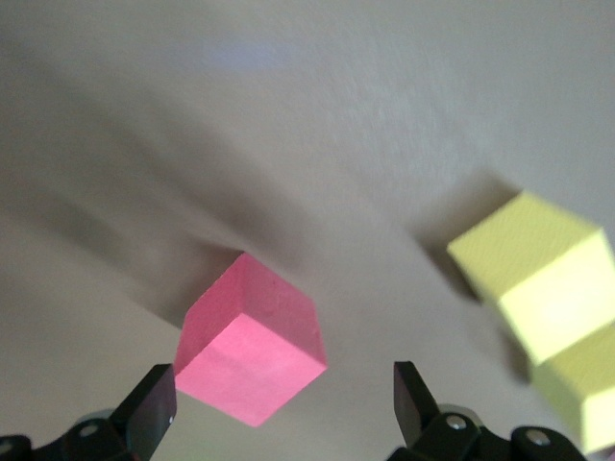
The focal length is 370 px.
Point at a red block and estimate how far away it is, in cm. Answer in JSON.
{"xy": [251, 350], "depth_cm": 18.4}
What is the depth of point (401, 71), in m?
0.196
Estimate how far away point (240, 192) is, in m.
0.212
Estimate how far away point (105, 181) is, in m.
0.200
